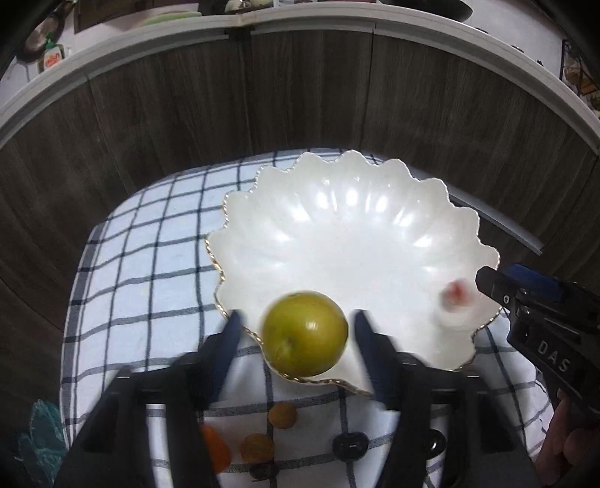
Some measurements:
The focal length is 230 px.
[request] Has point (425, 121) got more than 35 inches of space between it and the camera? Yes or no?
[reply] no
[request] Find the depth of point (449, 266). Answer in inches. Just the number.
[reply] 8.6
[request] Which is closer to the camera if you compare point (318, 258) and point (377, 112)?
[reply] point (318, 258)
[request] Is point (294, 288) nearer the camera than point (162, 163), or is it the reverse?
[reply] point (294, 288)
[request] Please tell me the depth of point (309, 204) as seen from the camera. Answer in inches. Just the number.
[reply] 11.3
